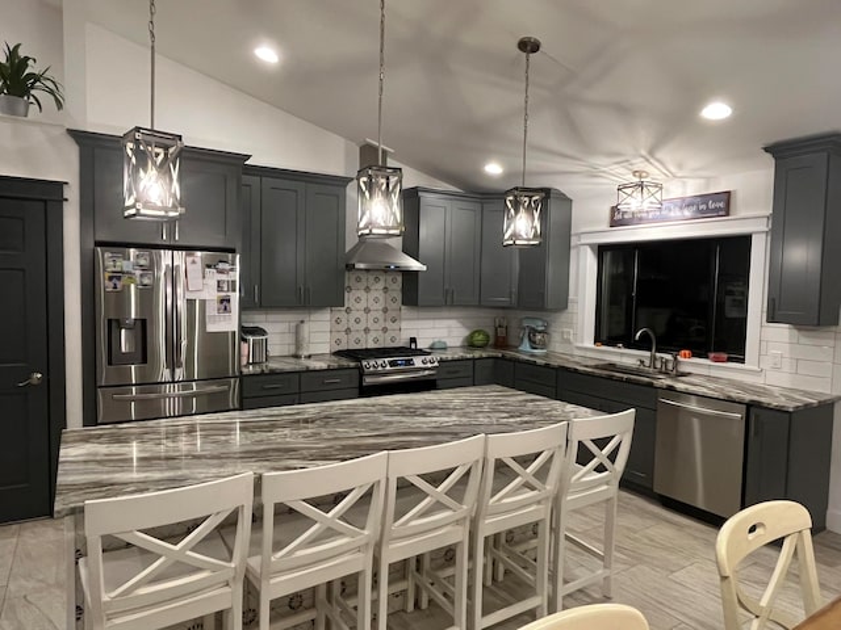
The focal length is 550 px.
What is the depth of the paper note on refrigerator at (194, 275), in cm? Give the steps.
Endpoints: (193, 253), (195, 292)
Actual span ≈ 26.3 cm
Apparent span = sqrt((195 - 193)^2 + (292 - 253)^2) = 39 px
Distance = focal length * actual span / apparent span = 550 * 26.3 / 39 = 370.9 cm
